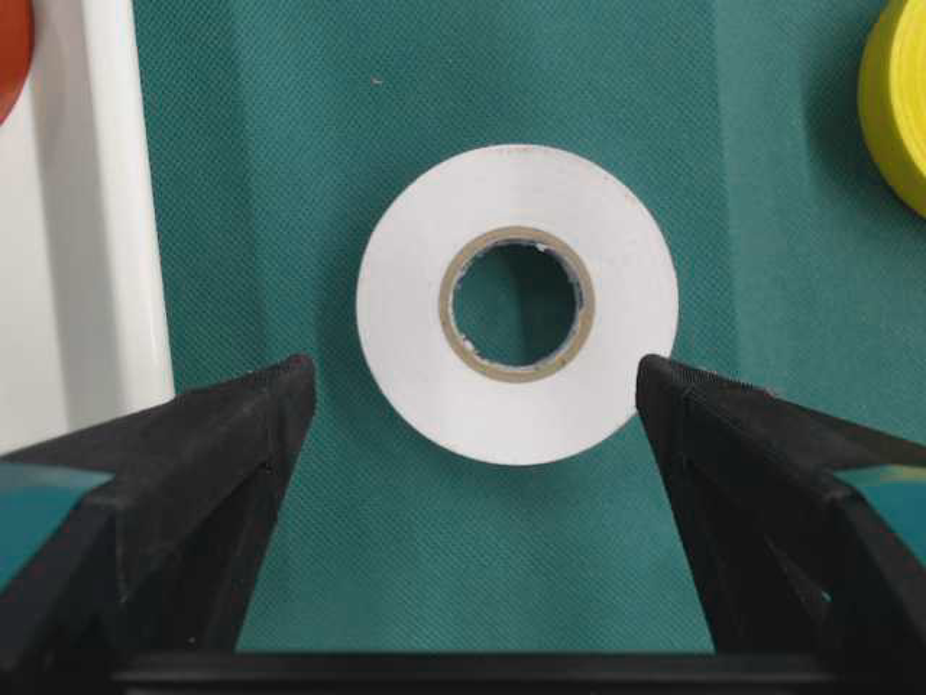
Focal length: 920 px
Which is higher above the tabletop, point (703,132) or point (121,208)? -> point (121,208)
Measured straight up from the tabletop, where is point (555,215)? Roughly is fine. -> 18 mm
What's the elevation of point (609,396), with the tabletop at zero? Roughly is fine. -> 18 mm
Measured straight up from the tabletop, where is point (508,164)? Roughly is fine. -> 18 mm
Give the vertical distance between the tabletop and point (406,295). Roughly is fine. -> 18 mm
